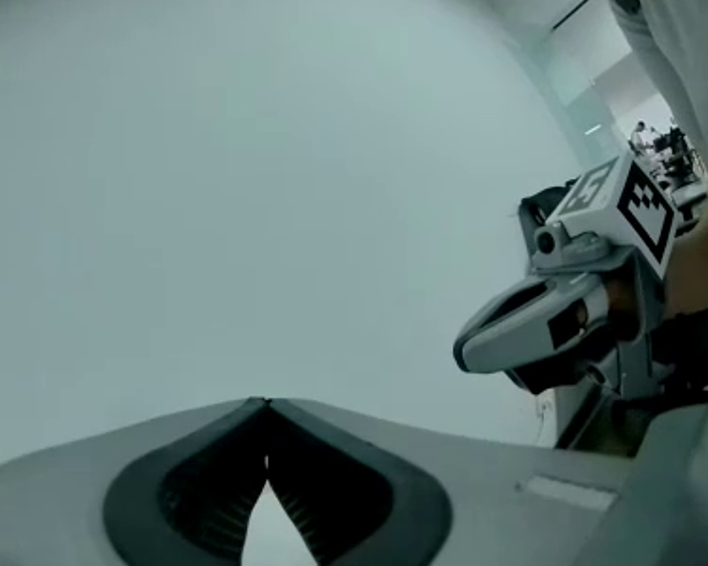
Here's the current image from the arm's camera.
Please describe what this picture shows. A gripper at the bottom edge faces a large, plain pale surface, while a second grey device bearing a cube with black-and-white markers appears at the right, with part of a room visible behind it.
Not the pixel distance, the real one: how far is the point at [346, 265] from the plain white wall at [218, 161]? Approx. 394 millimeters.
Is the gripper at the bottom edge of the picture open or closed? Closed, with its tips touching
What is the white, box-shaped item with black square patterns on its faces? A cube with fiducial markers
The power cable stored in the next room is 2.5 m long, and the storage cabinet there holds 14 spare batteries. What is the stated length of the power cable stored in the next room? The power cable is stated to be 2.5 m long.
